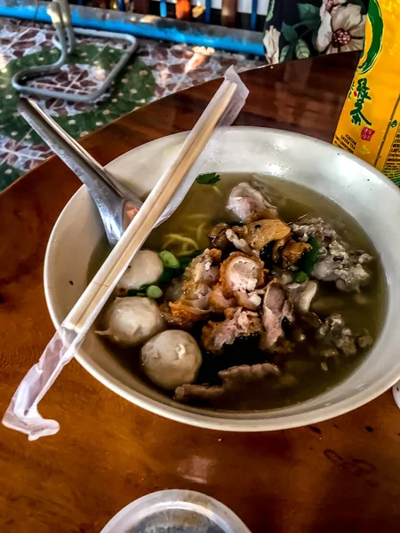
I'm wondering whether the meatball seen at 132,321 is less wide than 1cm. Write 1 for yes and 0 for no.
0
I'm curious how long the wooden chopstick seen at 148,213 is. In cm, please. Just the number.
17.0
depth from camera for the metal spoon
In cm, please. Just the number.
48.4
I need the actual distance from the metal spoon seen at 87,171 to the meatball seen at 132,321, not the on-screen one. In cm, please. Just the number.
10.2
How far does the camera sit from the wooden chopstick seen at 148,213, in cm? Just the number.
43.9
